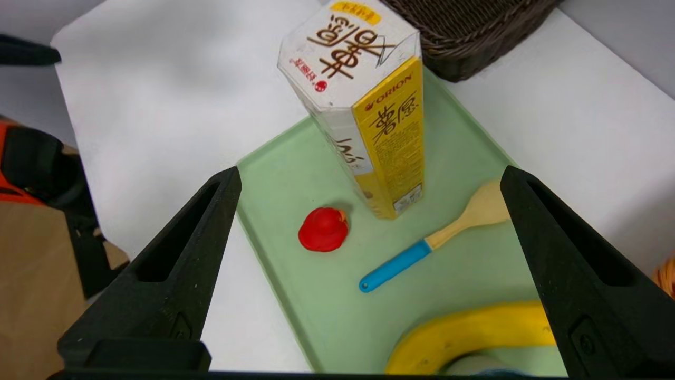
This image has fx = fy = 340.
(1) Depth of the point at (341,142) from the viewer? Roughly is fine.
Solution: approximately 19 cm
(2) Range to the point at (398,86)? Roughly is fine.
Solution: approximately 16 cm
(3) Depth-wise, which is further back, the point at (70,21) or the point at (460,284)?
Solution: the point at (70,21)
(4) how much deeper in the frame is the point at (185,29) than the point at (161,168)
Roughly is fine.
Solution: approximately 7 cm
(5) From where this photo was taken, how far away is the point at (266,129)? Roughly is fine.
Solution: approximately 42 cm
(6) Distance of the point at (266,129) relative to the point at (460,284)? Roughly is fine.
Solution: approximately 28 cm
